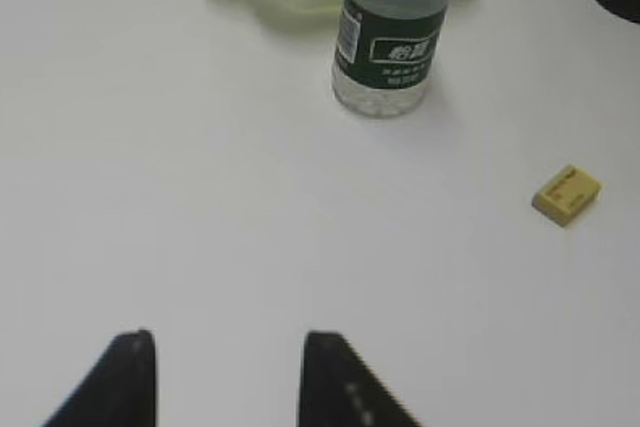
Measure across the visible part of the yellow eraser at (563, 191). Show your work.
True size ~ 2.2 cm
Opposite edges: (552, 180), (582, 210)
Size in the image = sqrt((582 - 552)**2 + (210 - 180)**2) = 42 px
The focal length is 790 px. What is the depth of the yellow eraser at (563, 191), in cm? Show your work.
Depth = focal length * true size / size in the image = 790 * 2.2 / 42 = 41.4 cm
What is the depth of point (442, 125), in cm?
48.6
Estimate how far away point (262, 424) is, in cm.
36.2
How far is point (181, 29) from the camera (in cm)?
54.9
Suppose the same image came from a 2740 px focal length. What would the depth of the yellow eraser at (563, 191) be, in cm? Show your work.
Depth = focal length * true size / size in the image = 2740 * 2.2 / 42 = 143.5 cm
